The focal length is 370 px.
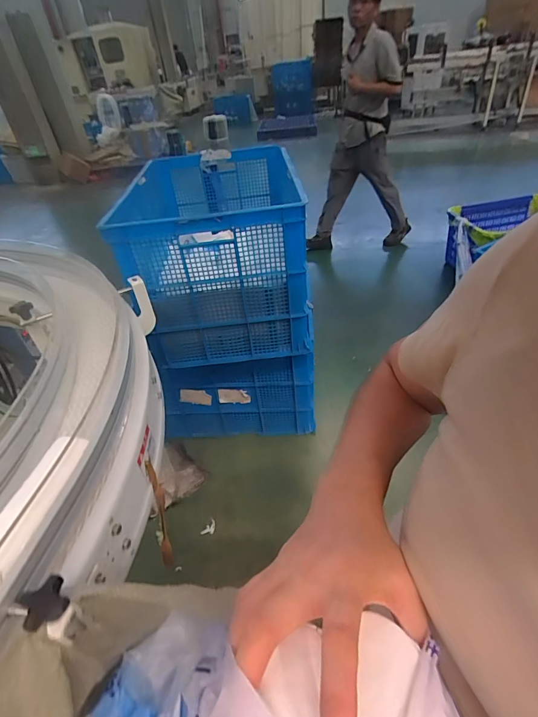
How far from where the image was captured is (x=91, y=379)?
2.516 feet

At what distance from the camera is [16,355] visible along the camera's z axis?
4.367 feet

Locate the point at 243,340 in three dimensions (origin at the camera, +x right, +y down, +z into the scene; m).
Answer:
(-0.084, -0.060, 1.226)

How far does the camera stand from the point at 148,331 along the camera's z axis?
0.988m

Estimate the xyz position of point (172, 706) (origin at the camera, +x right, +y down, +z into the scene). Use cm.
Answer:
(-12.4, 44.6, 48.0)

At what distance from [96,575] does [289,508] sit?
3.406 feet

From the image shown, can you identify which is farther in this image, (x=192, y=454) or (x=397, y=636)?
(x=192, y=454)

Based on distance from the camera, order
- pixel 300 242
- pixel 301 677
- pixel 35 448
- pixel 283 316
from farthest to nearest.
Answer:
pixel 283 316 → pixel 300 242 → pixel 35 448 → pixel 301 677

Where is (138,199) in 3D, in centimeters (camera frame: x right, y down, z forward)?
(-51.1, -61.9, 146.1)

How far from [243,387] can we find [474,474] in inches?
49.44

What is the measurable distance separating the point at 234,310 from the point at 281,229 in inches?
11.26

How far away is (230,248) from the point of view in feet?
3.396

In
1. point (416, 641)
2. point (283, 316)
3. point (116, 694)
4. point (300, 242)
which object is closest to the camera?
point (416, 641)

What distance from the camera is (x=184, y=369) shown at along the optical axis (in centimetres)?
127.9

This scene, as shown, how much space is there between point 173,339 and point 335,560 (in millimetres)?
1042

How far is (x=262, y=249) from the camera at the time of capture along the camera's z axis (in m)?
1.053

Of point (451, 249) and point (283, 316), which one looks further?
point (451, 249)

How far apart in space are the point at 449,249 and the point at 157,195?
2026 mm

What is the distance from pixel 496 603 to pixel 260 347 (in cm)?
107.1

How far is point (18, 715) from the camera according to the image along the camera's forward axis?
0.370 meters

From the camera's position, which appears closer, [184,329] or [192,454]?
[184,329]

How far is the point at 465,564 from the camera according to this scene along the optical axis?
22.3 cm

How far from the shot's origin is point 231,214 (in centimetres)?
95.3
